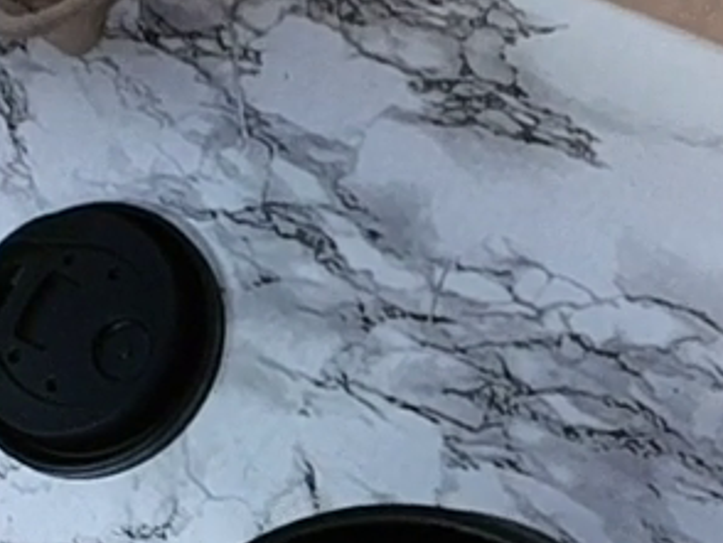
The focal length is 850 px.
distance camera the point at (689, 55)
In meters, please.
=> It's 0.284 m away.
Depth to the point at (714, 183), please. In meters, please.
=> About 0.264 m from the camera.
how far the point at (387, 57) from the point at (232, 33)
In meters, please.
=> They're about 0.058 m apart.
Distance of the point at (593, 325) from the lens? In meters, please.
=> That's 0.249 m.
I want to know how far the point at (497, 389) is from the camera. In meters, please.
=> I'd estimate 0.244 m.
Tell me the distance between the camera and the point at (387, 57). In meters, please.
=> Maybe 0.292 m.
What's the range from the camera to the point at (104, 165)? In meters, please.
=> I'd estimate 0.286 m.
